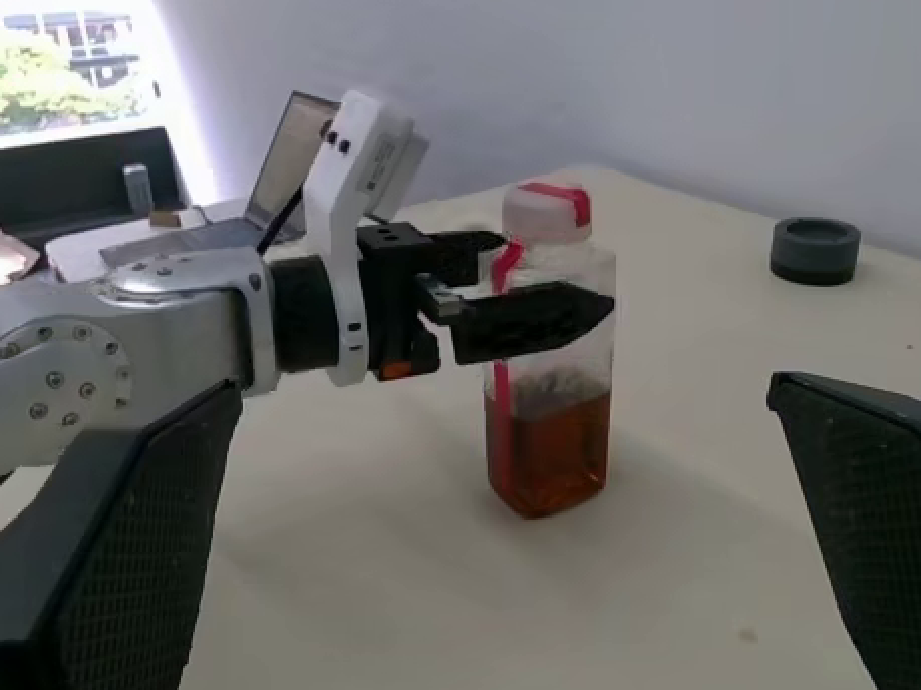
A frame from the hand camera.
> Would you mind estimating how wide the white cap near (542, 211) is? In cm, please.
2.4 cm
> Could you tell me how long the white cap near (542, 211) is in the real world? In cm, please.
3.5 cm
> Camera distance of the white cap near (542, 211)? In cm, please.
31.4 cm
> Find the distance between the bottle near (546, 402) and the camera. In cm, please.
35.2 cm
